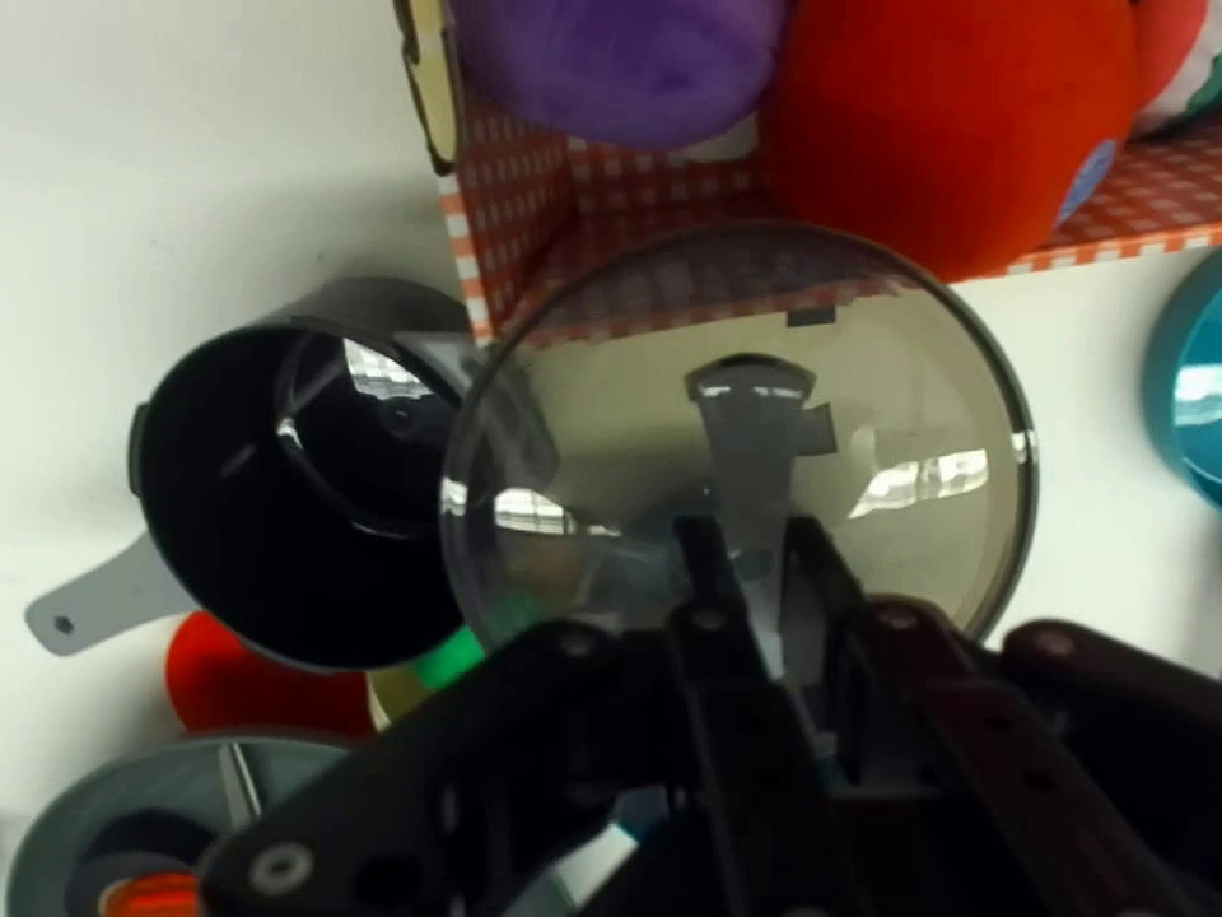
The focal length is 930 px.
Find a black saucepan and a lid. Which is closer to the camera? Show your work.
Black saucepan: pixel (248, 510), depth ≈ 31.9 cm
Lid: pixel (643, 420), depth ≈ 17.5 cm
Comparison: 17.5 < 31.9
Answer: lid
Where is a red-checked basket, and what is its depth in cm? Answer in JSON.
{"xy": [1190, 238], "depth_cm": 23.0}
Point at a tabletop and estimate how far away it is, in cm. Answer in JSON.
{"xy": [8, 229], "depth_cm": 33.7}
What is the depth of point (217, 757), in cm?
38.4
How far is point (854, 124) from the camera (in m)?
0.192
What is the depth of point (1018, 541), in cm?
17.8
